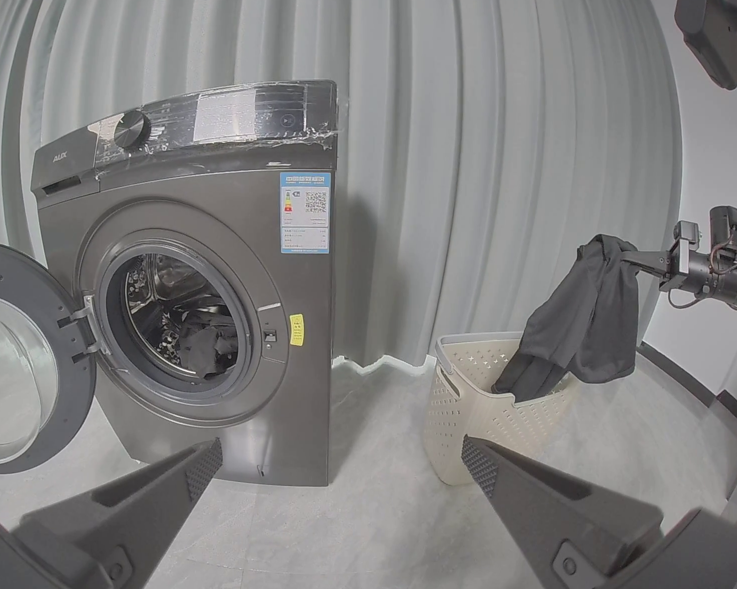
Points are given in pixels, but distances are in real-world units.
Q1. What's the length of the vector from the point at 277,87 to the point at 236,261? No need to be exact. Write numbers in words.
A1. Two hundred fifty-one millimetres.

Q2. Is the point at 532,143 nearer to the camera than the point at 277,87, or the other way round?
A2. The point at 277,87.

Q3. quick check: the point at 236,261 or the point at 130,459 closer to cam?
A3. The point at 236,261.

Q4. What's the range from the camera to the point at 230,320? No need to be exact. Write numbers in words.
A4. Five hundred eighty-four millimetres.

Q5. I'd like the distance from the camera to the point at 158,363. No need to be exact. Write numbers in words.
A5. Four hundred fifty-one millimetres.

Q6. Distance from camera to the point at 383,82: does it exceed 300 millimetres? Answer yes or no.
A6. Yes.

